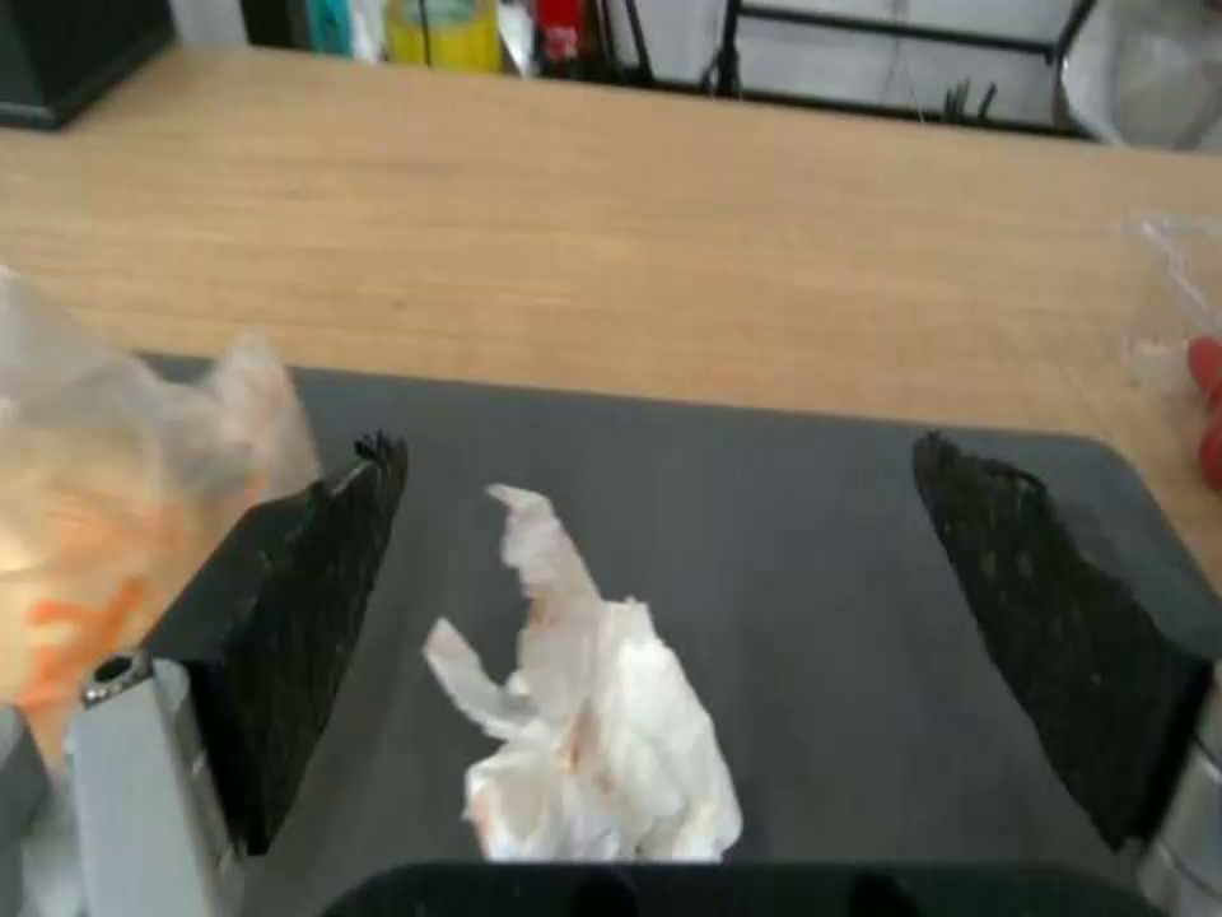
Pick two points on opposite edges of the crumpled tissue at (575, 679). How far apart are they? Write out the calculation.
Physical span ≈ 5.1 cm
Opposite edges: (459, 710), (676, 654)
Span in pixels = √((676 − 459)² + (710 − 654)²) = 224 px
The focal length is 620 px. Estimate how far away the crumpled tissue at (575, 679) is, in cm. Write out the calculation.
Depth = focal length × physical span ÷ span in pixels = 620 × 5.1 ÷ 224 = 14.1 cm
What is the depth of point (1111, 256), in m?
0.360
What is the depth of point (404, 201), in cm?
30.5
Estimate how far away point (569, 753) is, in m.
0.129
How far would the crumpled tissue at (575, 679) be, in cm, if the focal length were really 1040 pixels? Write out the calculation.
Depth = focal length × physical span ÷ span in pixels = 1040 × 5.1 ÷ 224 = 23.7 cm
